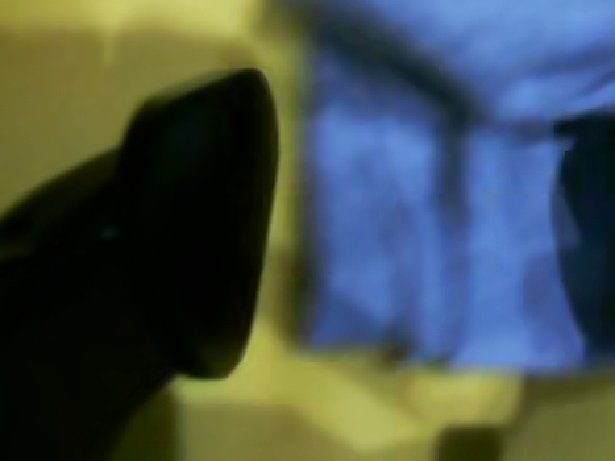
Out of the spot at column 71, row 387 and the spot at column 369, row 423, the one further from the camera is the spot at column 369, row 423.
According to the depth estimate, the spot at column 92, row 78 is 120mm from the camera.
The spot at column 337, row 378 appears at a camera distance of 121mm.
